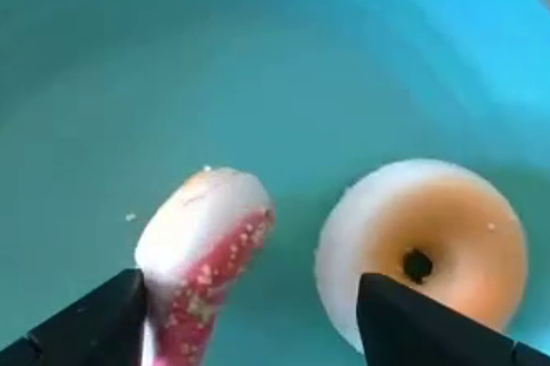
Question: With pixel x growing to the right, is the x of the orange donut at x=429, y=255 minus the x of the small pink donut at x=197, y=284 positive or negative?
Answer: Positive.

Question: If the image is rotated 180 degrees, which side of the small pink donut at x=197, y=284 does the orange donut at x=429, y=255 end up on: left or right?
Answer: Left.

